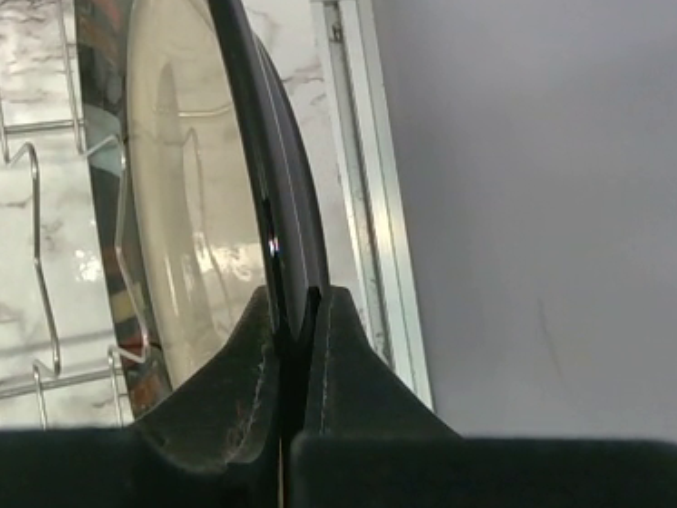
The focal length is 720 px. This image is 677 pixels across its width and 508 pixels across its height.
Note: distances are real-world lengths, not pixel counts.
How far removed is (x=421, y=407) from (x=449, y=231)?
0.260 m

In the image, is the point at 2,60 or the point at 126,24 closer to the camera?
the point at 126,24

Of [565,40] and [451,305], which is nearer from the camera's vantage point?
[565,40]

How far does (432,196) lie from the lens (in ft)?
1.144

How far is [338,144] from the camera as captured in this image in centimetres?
36.9

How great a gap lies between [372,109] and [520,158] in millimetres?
122

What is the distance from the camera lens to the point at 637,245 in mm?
222

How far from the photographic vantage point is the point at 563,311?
0.870ft

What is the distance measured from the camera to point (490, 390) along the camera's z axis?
328 millimetres

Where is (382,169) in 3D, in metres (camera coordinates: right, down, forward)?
(0.023, -0.046, 0.382)

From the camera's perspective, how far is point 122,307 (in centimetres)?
29.1

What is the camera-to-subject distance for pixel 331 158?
0.359m

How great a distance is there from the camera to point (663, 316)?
0.714 feet

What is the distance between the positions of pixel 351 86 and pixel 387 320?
4.93 inches

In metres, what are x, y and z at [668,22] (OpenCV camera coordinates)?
(0.092, -0.065, 0.195)

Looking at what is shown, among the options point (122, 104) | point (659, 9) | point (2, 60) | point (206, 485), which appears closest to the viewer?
point (206, 485)

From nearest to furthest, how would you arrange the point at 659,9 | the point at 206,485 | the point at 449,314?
the point at 206,485, the point at 659,9, the point at 449,314

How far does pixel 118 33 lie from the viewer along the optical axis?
23.6cm

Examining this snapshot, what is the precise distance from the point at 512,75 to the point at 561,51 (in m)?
0.032

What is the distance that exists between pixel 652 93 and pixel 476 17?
0.336 ft

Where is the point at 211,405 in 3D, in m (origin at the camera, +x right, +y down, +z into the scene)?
(-0.015, 0.018, 0.087)

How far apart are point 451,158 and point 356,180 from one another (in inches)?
2.49

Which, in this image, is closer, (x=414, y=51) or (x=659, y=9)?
(x=659, y=9)
